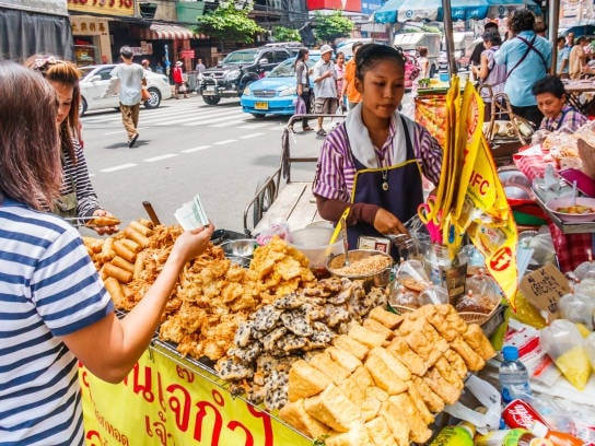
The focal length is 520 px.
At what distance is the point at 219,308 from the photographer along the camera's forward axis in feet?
6.87

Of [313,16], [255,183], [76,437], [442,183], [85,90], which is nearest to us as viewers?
[76,437]

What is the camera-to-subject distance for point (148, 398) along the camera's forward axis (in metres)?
2.36

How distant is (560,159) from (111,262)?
272cm

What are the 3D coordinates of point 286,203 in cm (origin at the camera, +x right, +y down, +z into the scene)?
(-13, -21, 576)

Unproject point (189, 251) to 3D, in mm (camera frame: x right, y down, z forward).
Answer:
(-359, 97, 1729)

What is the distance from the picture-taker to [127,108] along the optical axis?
1177 cm

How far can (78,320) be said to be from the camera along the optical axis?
128 cm

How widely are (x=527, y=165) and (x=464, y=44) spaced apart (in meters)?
37.1

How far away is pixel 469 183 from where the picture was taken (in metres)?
1.81

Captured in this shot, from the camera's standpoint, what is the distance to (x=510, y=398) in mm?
1819

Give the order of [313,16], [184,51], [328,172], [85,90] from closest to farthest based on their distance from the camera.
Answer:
[328,172] < [85,90] < [184,51] < [313,16]

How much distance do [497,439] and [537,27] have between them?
8244 millimetres

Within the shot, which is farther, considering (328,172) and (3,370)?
(328,172)

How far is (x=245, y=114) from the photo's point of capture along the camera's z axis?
1813cm

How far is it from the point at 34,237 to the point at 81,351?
313mm

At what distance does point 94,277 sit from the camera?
1327 millimetres

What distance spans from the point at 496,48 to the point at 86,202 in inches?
317

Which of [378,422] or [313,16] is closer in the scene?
[378,422]

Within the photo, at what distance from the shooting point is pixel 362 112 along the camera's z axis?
2856 mm

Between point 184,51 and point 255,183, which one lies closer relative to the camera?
point 255,183

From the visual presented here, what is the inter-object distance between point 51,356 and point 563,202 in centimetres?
233

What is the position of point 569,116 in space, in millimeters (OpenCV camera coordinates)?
(2452, -962, 4727)
